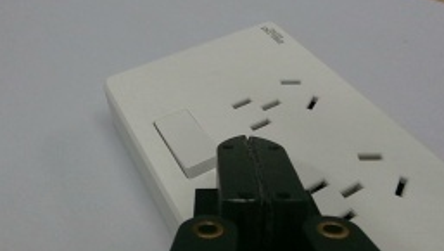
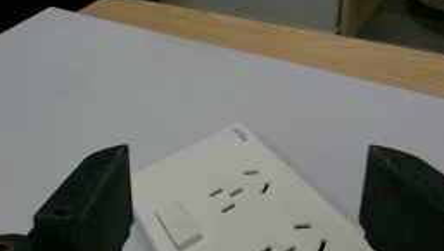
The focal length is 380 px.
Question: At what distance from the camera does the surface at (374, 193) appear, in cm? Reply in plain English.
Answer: From where the picture was taken, the surface at (374, 193) is about 9.3 cm away.

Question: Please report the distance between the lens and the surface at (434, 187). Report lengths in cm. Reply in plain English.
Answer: The surface at (434, 187) lies at roughly 7.7 cm from the camera.

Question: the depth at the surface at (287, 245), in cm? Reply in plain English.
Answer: The depth of the surface at (287, 245) is 17.3 cm.

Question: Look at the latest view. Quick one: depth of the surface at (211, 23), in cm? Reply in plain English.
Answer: Looking through the camera, the surface at (211, 23) is about 46.1 cm away.

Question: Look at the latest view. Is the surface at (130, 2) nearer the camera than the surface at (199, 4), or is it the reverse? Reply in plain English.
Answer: Comparing the surface at (130, 2) and the surface at (199, 4), the smaller distance from the camera belongs to the surface at (130, 2).

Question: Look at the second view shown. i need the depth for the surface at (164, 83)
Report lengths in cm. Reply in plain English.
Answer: The distance from the camera to the surface at (164, 83) is 33.5 cm.

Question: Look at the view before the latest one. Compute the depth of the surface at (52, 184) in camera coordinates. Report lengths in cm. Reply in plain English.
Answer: The surface at (52, 184) has a depth from the camera of 14.9 cm.

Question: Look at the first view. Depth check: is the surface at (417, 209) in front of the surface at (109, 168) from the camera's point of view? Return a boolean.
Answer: true

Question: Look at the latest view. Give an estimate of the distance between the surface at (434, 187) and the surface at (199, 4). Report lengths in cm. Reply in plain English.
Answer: The 3D distance between the surface at (434, 187) and the surface at (199, 4) comes to 176.1 cm.

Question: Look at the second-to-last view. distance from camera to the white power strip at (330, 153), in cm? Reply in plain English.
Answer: The camera sees the white power strip at (330, 153) at a depth of 12.6 cm.

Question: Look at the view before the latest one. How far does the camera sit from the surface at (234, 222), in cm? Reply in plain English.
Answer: The depth at the surface at (234, 222) is 7.7 cm.

